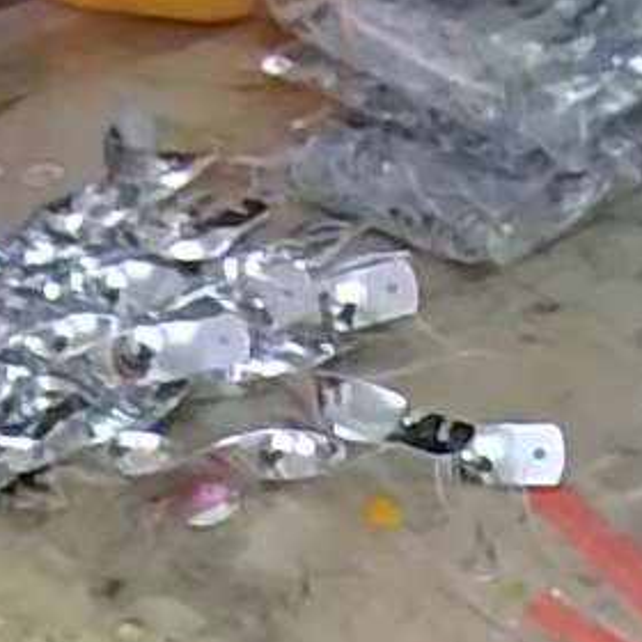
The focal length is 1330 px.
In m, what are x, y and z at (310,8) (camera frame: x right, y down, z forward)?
(-0.004, -0.162, 0.723)

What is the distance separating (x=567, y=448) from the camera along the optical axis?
20.38 inches

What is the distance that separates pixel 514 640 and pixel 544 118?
0.26 m

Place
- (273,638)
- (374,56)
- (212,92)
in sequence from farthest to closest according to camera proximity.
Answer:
(212,92)
(374,56)
(273,638)

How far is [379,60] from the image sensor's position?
692mm

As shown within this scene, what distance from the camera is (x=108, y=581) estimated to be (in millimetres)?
500

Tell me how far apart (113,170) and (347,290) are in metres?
0.20

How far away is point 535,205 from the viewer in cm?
65.8

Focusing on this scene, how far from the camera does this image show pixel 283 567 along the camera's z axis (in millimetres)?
495

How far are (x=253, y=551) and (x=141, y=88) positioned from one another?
18.26 inches

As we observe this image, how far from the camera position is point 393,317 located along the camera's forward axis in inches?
22.98

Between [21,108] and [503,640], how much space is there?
54.9 cm

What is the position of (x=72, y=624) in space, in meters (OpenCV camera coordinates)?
(-0.090, 0.110, 0.485)

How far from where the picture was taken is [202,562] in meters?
0.50

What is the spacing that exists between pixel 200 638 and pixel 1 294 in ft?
0.64

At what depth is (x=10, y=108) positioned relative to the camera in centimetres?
88.1

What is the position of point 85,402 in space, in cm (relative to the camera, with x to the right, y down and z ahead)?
(-9.6, 3.4, 56.3)

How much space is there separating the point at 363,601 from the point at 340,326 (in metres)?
0.15

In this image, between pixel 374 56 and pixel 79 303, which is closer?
pixel 79 303

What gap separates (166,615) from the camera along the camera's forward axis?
48.3 cm

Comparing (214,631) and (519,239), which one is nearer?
(214,631)

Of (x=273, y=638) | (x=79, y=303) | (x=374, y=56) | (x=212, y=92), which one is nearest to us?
(x=273, y=638)
